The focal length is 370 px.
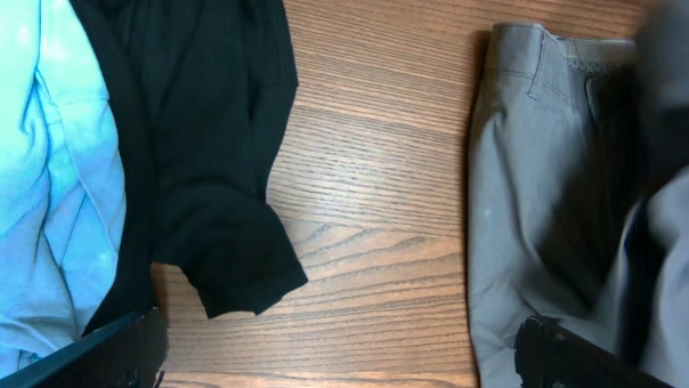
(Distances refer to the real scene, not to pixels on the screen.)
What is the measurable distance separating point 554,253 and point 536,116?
12.3cm

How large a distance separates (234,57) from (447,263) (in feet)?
0.780

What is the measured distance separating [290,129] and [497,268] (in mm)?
216

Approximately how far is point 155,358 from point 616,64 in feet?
1.391

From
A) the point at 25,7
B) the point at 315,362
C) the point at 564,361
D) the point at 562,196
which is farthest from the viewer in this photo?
the point at 562,196

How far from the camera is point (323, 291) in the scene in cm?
29.9

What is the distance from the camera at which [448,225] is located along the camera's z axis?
0.325 m

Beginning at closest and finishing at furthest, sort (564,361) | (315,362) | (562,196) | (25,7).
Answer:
(564,361) → (25,7) → (315,362) → (562,196)

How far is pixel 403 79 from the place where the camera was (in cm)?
31.1

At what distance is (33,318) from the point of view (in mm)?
221

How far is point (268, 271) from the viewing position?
0.887ft

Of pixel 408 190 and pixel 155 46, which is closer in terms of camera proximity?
pixel 155 46

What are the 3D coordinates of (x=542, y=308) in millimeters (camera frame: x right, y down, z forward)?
(180, 104, 335)

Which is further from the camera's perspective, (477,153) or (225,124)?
(477,153)

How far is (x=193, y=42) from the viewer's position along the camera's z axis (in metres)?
0.249

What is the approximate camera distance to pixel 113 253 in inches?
9.50

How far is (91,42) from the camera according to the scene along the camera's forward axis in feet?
0.770

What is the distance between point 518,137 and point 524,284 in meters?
0.132

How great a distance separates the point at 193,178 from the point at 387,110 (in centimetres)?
16.0

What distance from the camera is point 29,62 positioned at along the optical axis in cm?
22.1

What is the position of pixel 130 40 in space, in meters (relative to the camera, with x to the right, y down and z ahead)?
(-0.143, -0.103, 0.246)

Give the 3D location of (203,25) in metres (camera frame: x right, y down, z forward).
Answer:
(-0.095, -0.114, 0.249)

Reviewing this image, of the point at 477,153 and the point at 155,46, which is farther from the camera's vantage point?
the point at 477,153
